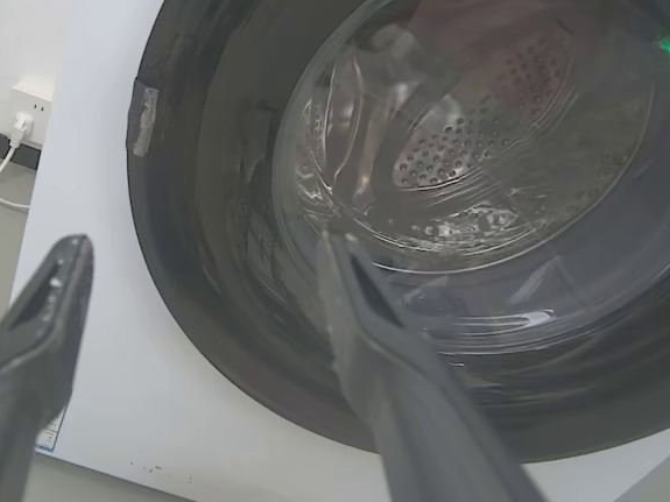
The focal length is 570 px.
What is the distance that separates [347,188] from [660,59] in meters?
0.22

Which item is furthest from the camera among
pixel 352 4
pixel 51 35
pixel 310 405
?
pixel 51 35

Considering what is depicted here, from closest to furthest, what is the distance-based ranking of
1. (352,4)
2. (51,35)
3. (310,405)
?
(352,4), (310,405), (51,35)

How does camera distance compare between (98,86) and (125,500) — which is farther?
(125,500)

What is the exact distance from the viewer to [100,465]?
0.61 m

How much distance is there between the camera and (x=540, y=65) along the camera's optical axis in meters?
0.43

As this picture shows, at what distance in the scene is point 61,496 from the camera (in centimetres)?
60.1

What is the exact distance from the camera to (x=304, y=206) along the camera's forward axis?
456mm

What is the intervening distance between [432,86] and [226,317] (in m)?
0.23

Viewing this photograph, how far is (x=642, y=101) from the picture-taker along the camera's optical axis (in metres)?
0.43

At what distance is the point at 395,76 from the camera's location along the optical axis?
0.42m

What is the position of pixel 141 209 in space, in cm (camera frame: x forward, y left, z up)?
(39.0, 13.7, 3.0)

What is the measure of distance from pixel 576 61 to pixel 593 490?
1.446ft

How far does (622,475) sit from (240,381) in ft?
1.31

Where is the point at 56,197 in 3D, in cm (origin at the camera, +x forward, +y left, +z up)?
(41.6, 21.7, 4.2)

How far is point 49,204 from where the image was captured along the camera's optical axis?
0.42 metres

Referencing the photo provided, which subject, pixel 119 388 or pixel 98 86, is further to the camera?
pixel 119 388

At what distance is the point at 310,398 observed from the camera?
496 millimetres

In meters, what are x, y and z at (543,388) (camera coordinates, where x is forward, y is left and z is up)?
(0.508, -0.165, -0.110)

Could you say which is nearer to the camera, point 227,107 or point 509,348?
point 227,107

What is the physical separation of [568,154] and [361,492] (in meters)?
0.40

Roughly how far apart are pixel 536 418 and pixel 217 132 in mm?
354

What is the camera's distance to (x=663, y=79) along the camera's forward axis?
0.41 metres
